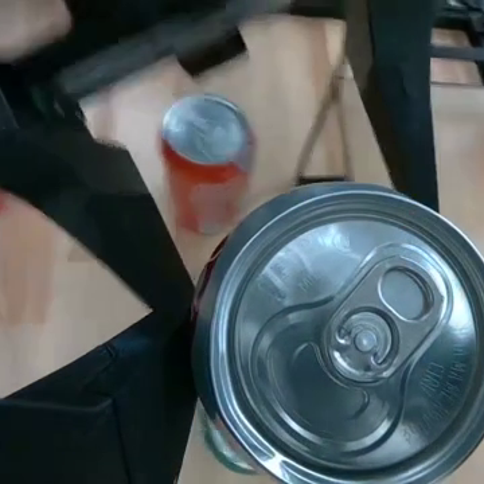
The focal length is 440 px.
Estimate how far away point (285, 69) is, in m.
0.47
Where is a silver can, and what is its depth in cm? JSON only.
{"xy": [352, 351], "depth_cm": 7.6}
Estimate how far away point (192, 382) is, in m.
0.09
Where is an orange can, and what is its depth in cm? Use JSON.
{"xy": [206, 135], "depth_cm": 28.5}
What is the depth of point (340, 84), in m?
0.30
